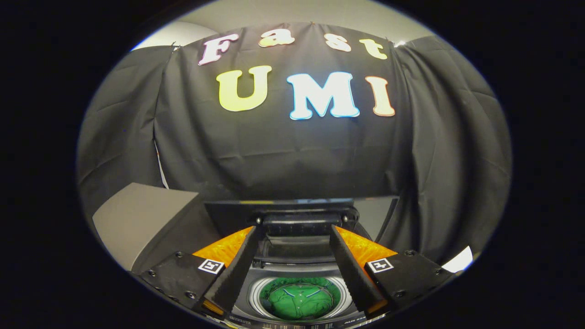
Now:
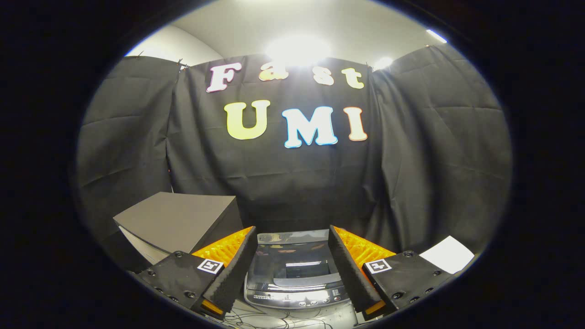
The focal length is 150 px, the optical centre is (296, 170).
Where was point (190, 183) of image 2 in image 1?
[180, 165]
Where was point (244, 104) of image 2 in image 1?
[240, 71]
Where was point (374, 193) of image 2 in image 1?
[398, 182]
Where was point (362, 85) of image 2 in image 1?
[385, 56]
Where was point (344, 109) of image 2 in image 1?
[366, 78]
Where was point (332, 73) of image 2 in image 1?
[348, 41]
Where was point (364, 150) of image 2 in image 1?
[391, 129]
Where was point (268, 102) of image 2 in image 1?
[269, 68]
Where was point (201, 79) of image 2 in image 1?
[193, 54]
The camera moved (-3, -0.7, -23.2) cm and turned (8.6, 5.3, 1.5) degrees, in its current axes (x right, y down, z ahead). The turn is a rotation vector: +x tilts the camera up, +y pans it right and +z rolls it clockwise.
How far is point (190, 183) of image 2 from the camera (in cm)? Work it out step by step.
Match in image 1: (180, 165)
Lens distortion: too large to triangulate
Depth ≈ 90.6 cm
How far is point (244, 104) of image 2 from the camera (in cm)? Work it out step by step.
Match in image 1: (240, 71)
Lens distortion: too large to triangulate
Depth ≈ 95.2 cm
